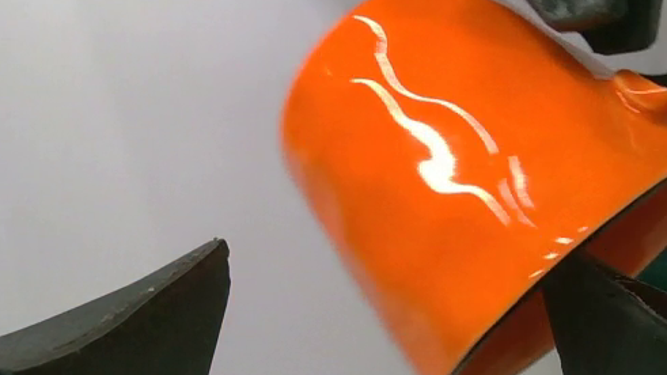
Looking at this photo, what's the depth of the orange mug located at (458, 152)?
11.1 centimeters

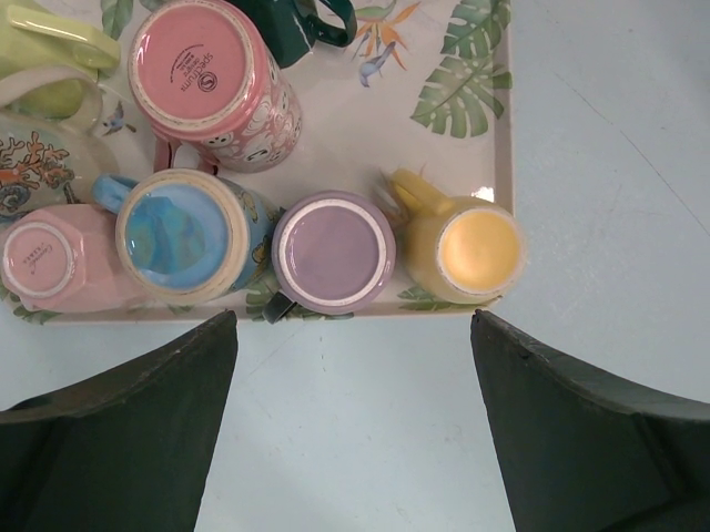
Looking at this photo, what's the depth of the white handle located at (18, 83)?
29.2 centimeters

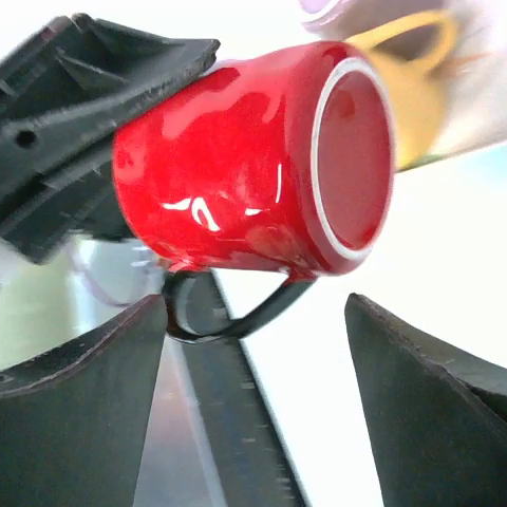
Looking at this photo, what's the depth of the yellow-green mug located at (416, 94)?
28.8 centimeters

